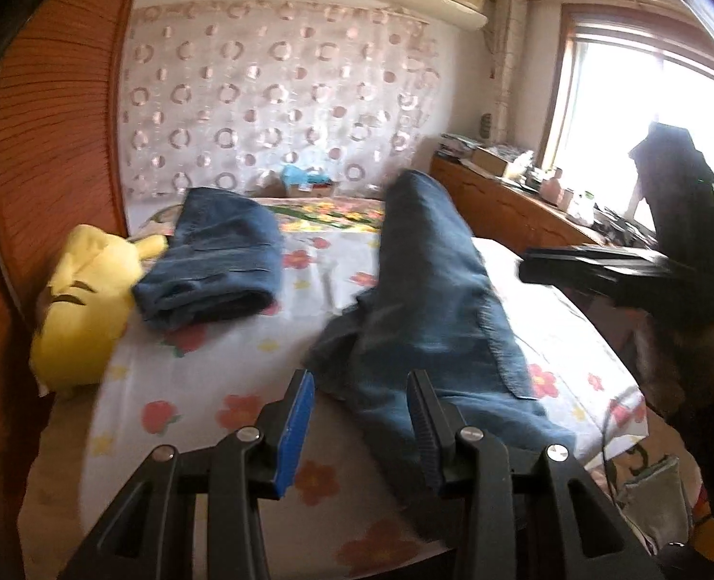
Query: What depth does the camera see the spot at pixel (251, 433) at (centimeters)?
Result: Close to 7.1 centimeters.
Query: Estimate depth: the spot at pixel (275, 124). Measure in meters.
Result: 1.703 meters.
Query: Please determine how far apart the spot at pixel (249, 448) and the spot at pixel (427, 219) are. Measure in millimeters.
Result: Best guess: 171 millimeters.
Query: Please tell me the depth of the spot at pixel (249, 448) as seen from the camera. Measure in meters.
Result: Roughly 0.065 meters from the viewpoint.
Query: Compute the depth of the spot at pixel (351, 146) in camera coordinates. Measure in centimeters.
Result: Around 195.7 centimeters.
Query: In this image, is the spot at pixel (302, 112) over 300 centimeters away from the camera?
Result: No.
